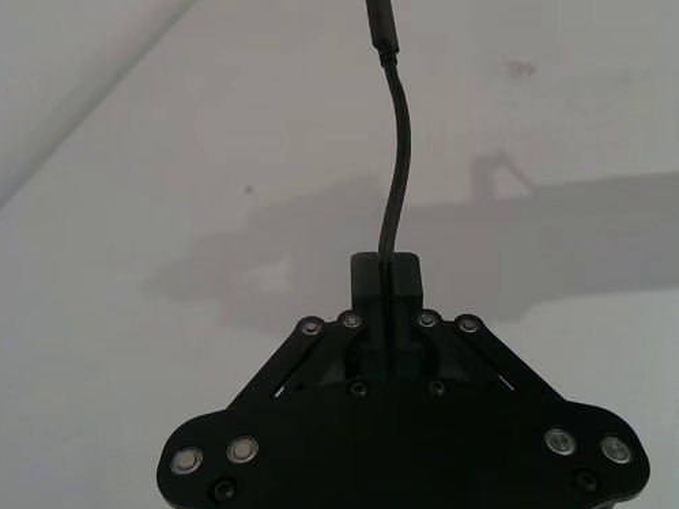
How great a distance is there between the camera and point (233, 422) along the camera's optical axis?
108mm

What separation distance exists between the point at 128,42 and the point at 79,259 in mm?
247

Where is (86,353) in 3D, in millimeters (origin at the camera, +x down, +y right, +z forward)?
(55, -141, 307)

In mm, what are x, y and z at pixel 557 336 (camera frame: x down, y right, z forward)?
(37, 99, 241)

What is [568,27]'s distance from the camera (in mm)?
359

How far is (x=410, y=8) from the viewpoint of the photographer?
0.416 m

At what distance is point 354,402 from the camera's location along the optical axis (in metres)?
0.111

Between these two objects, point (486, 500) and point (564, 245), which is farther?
point (564, 245)

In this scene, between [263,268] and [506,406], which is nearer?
[506,406]

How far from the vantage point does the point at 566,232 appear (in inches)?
10.53

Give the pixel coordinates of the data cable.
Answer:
[402,134]

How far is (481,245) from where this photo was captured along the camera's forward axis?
0.275 m

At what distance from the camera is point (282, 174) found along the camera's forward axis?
342mm

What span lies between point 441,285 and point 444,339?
129 millimetres

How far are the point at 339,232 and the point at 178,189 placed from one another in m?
0.123

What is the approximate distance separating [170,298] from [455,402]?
233mm

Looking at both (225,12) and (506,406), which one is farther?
(225,12)

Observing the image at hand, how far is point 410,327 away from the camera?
0.149 metres
